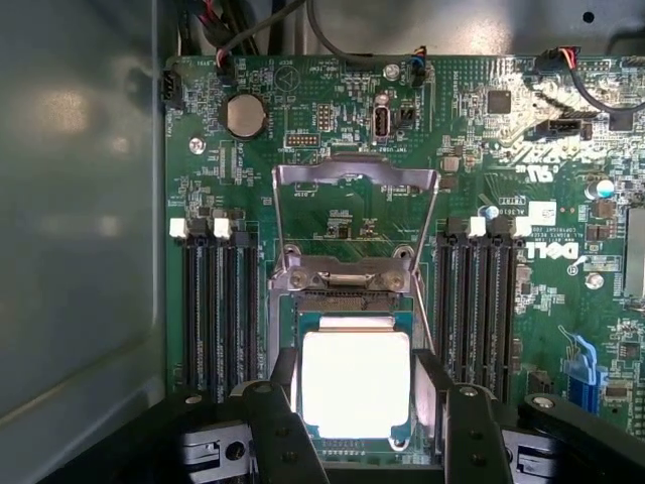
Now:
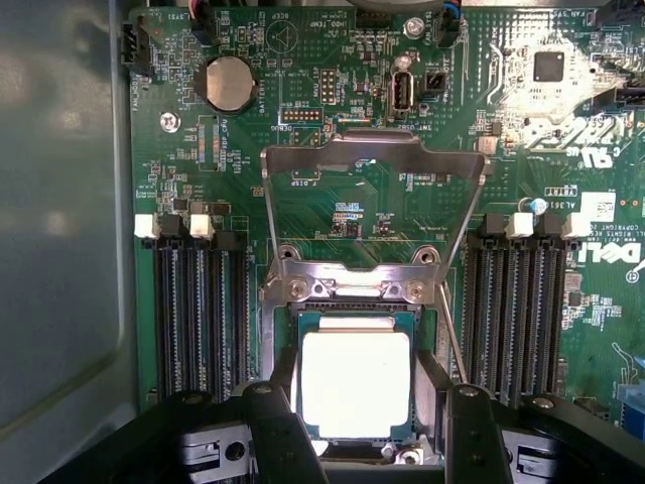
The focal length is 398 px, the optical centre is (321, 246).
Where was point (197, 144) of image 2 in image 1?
[218, 163]
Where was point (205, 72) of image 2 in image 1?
[226, 106]
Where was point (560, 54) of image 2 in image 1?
[508, 93]
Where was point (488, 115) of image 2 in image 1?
[452, 140]
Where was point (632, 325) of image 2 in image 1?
[574, 310]
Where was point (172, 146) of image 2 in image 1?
[199, 165]
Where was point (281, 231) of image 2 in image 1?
[286, 233]
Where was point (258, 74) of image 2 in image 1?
[268, 107]
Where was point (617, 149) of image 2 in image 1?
[556, 167]
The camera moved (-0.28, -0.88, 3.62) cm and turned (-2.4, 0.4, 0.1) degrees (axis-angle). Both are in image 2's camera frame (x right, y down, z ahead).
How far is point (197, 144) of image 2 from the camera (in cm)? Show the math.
Same point in image 1: (218, 163)
Lens distortion: small
Corrected for the turn = (218, 163) rotated by (2.4, -0.4, -0.1) degrees = (214, 145)
Parallax in x = 214 - 197 = 17 px
Pixels from centre = 214 - 321 = -107 px
Depth = (focal length * move right - pixels from centre * move ahead) / parallax = (398 * (-0.28) - (-107) * 3.62) / 17 = (-111.44 - (-387.34)) / 17 = 275.9 / 17 = 16.2 cm
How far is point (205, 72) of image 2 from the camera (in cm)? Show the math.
Same point in image 1: (226, 106)
Lens distortion: small
Corrected for the turn = (226, 106) rotated by (2.4, -0.4, -0.1) degrees = (221, 87)
Parallax in x = 221 - 205 = 16 px
Pixels from centre = 221 - 321 = -100 px
Depth = (focal length * move right - pixels from centre * move ahead) / parallax = (398 * (-0.28) - (-100) * 3.62) / 16 = (-111.44 - (-362)) / 16 = 250.56 / 16 = 15.7 cm
